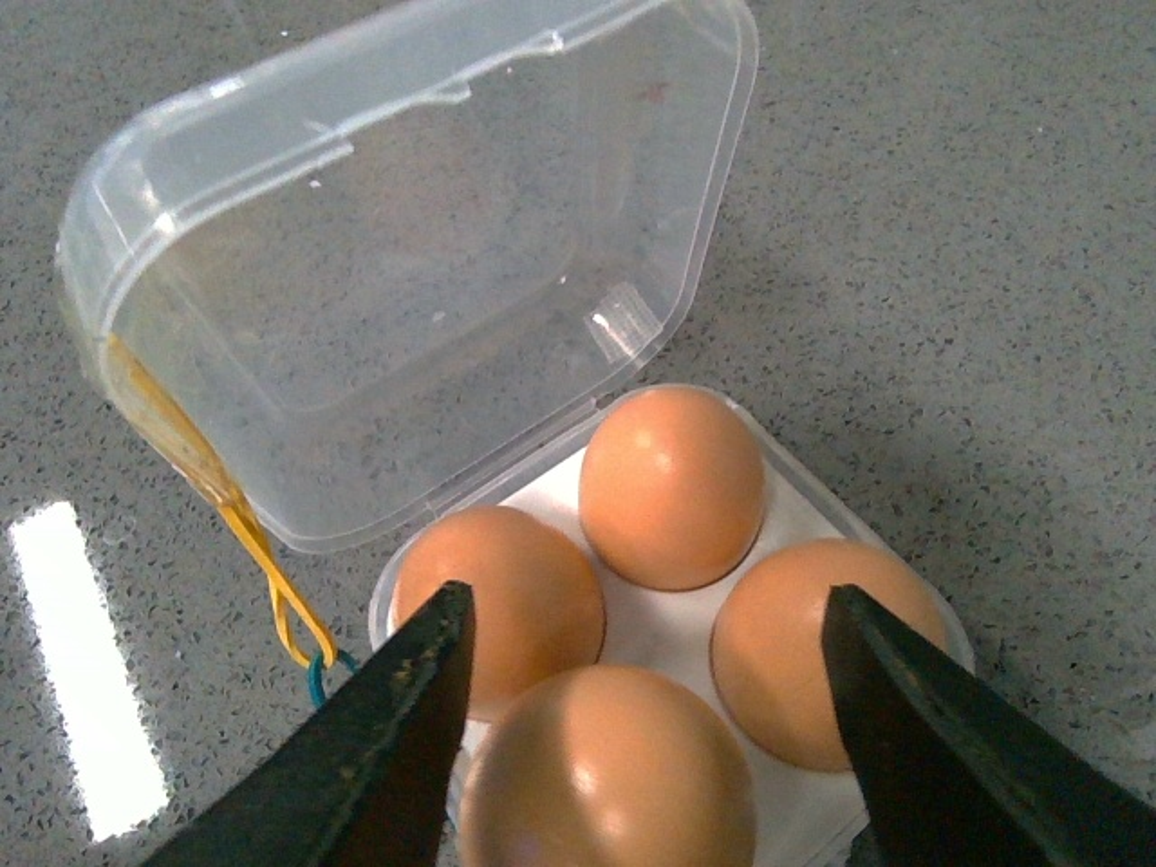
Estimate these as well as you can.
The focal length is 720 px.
**What's the range from the camera to the rounded hinged lid in cm? A rough figure will do. Say it as you would aloud.**
twenty-four centimetres

**How far does the top egg seen at (672, 488) lie from the point of view of this shot in cm? A rough figure will do. Say it as you would aloud.**
fourteen centimetres

**Q: distance between the rounded hinged lid seen at (400, 306) and the top egg seen at (672, 488) in cm? A rough figure will do. Say it as you would aloud.**
fourteen centimetres

**Could a parallel gripper set to 7 centimetres close around the top egg seen at (672, 488)?**
yes

